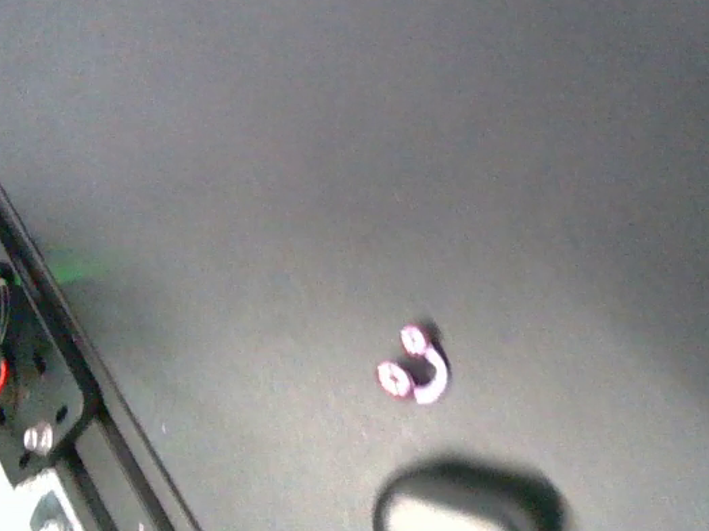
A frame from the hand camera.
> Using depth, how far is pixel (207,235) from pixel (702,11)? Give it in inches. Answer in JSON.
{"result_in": 9.6}
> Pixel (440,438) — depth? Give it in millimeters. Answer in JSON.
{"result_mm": 231}
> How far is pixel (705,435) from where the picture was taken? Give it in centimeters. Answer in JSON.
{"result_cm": 18.5}
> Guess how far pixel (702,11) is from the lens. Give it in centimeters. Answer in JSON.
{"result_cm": 20.7}
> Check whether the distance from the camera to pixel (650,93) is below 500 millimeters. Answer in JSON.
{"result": true}
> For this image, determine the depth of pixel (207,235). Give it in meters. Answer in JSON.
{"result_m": 0.310}
